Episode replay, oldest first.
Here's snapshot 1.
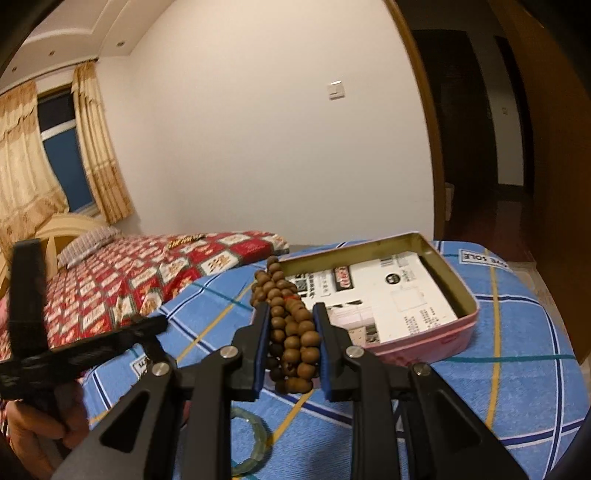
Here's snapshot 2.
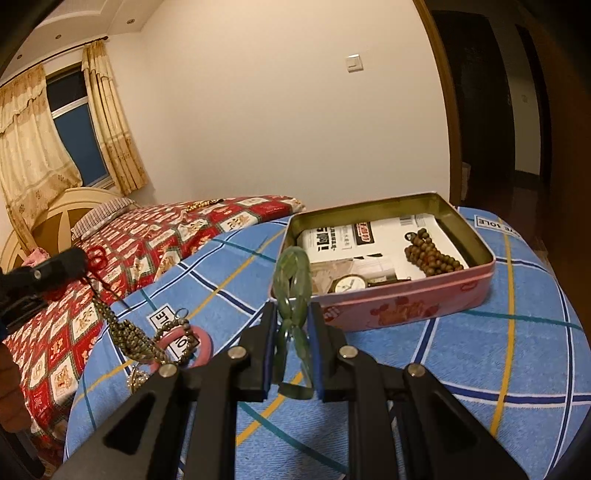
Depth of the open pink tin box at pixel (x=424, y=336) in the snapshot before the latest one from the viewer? 134 mm
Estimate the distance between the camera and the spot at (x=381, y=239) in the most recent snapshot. 265 mm
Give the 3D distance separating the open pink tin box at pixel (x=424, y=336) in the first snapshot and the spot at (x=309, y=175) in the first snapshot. 1263 mm
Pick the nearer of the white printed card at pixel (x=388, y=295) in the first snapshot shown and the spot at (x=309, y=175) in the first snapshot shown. the white printed card at pixel (x=388, y=295) in the first snapshot shown
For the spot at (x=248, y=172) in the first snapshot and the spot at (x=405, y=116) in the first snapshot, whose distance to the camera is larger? the spot at (x=248, y=172) in the first snapshot
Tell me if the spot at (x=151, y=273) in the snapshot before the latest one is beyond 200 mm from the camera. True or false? true
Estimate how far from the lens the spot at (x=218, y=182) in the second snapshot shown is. 1859 mm
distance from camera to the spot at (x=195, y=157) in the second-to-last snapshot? 1596 mm
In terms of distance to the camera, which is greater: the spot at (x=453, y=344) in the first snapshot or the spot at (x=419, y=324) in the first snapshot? the spot at (x=419, y=324) in the first snapshot
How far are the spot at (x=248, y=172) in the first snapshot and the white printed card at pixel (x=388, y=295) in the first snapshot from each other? 1417 mm
